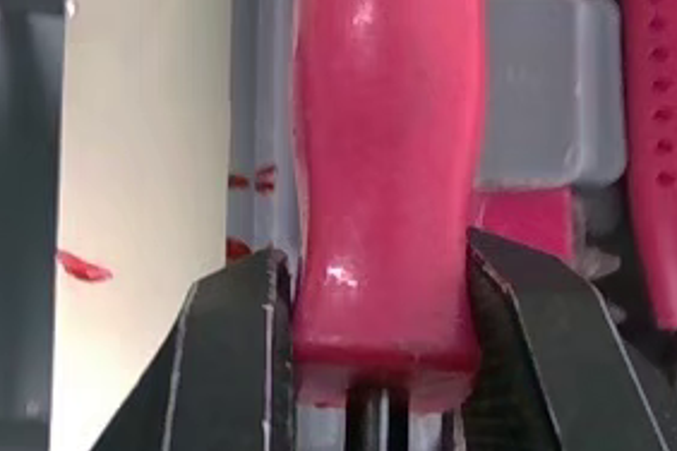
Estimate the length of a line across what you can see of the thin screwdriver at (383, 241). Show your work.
True size: about 1.5 cm
Endpoints: (303, 241), (464, 241)
Size in pixels = 464 - 303 = 161 px
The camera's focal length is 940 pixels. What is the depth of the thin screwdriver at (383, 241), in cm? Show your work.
Depth = focal length * true size / size in pixels = 940 * 1.5 / 161 = 8.8 cm
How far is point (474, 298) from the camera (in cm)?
8.6
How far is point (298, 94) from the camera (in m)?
0.096
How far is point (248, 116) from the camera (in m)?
0.145
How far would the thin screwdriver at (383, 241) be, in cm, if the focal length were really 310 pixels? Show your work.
Depth = focal length * true size / size in pixels = 310 * 1.5 / 161 = 2.9 cm
